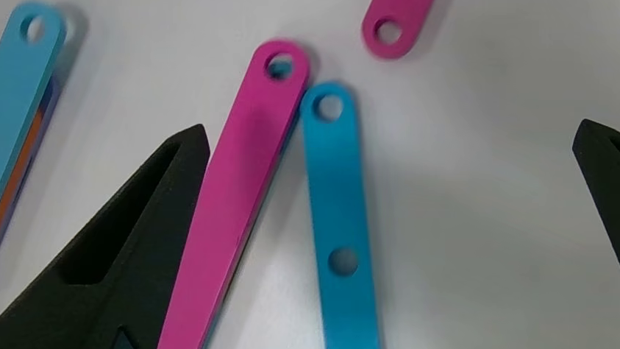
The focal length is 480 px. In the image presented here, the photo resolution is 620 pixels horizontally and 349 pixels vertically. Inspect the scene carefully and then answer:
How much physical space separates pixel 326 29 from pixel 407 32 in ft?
0.093

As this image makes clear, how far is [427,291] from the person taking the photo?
0.157 metres

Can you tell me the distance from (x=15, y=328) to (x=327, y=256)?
0.094 meters

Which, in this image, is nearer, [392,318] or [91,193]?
[392,318]

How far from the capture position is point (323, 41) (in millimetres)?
164

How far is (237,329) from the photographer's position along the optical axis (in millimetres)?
169

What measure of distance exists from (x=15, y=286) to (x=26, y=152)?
0.049 metres

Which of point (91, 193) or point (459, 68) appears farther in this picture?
point (91, 193)

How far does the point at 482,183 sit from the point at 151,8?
0.132m

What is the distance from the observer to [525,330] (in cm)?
15.0

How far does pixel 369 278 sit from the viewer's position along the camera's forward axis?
153mm

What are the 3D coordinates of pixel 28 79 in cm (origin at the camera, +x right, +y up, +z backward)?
(-9.6, 3.3, -17.3)

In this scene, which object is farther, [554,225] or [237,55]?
[237,55]

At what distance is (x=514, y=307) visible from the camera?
151 mm

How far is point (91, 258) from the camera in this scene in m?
0.091

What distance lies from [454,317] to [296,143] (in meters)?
0.079

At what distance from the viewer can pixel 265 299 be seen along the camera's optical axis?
16.7 cm

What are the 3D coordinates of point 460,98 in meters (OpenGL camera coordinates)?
(0.050, 0.025, -0.155)

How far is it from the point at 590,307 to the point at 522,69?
80mm

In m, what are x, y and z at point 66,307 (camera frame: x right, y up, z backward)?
(-0.037, -0.021, -0.078)

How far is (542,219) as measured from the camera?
5.90 inches
